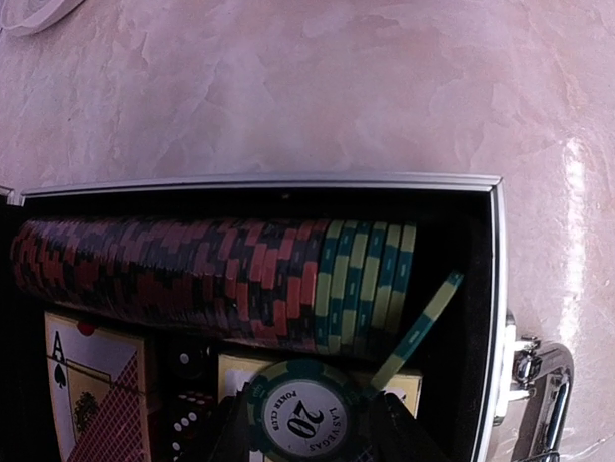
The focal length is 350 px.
Which of these is closer to the viewer: the spot at pixel (x=189, y=367) or the spot at pixel (x=79, y=84)?
The spot at pixel (x=189, y=367), by the look of it.
Estimate the distance from the camera to the spot at pixel (x=535, y=419). Report lengths in cm. Round it.
Looks like 10 centimeters.
How far off is the spot at pixel (x=596, y=346) from whoever took this picture in cm? Round it.
Roughly 10 centimeters.
Guess how far the spot at pixel (x=569, y=80) is from the lens. Report lengths in cm. Round it.
Maybe 11 centimeters.
Depth of the spot at pixel (x=200, y=216) from the viewer in cm? Round it.
11 centimeters.
i need the depth for the spot at pixel (x=333, y=171)
Report lengths in cm. Round it.
I'd estimate 13 centimeters.
